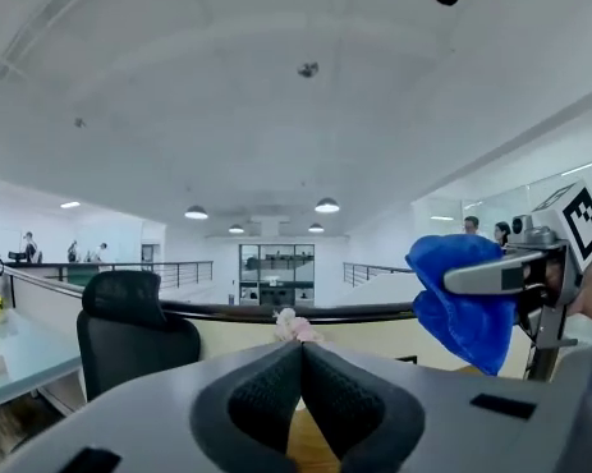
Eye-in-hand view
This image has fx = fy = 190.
The depth of the spot at pixel (230, 193) is 5.29 m.
The camera is separated from the spot at pixel (229, 120) by 2.91 m.
Going straight from the spot at pixel (230, 193) to the spot at pixel (289, 247) covers 2.40 m.
The range from the camera to the spot at pixel (160, 234) is 4.79 m.
In the depth comparison of the spot at pixel (357, 146) and the spot at pixel (270, 216), the closer one is the spot at pixel (357, 146).
The spot at pixel (160, 234) lies at a distance from the spot at pixel (229, 120) of about 3.77 m.
Judging by eye, the spot at pixel (289, 247) is 6.05 m from the camera.
